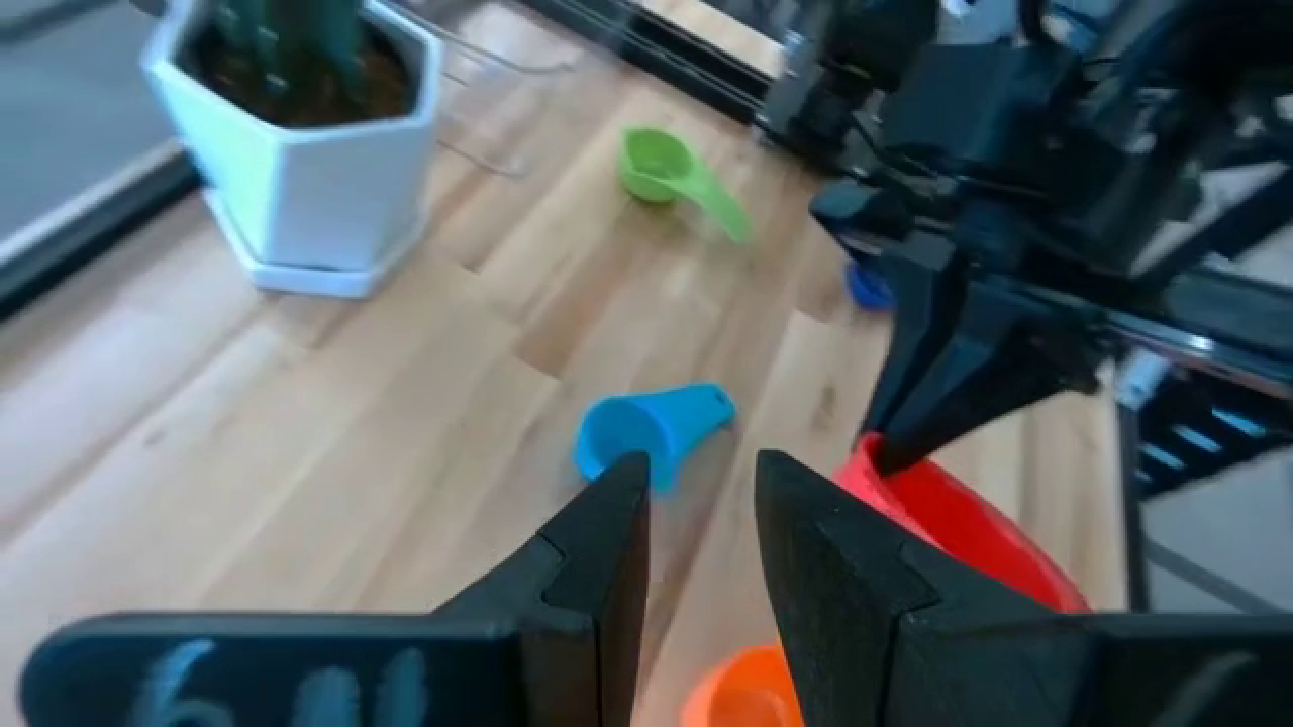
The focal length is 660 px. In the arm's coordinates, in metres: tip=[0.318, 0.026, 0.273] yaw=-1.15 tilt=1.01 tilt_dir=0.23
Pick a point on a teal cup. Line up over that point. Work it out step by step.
Teal cup: pixel (647, 429)
Spot straight below the gripper: (513, 724)
Error right in the image ≈ 0.062 m
Error up in the image ≈ 0.168 m
Image right, in the arm's axes = (cos(yaw), sin(yaw)) = (cos(-1.15), sin(-1.15)) = (0.408, -0.913)
Image up, in the arm's axes = (-sin(yaw), cos(yaw)) = (0.913, 0.408)
Move = error right * image right + error up * image up = 0.062 * (0.408, -0.913) + 0.168 * (0.913, 0.408) = (0.179, 0.012) m
Target = tip + move = (0.318, 0.026) + (0.179, 0.012) = (0.497, 0.038) m
Length of the move = sqrt(0.179^2 + 0.012^2) = 0.179 m
Already lined up (within 0.02 m)? 0.179 >= 0.02, so no
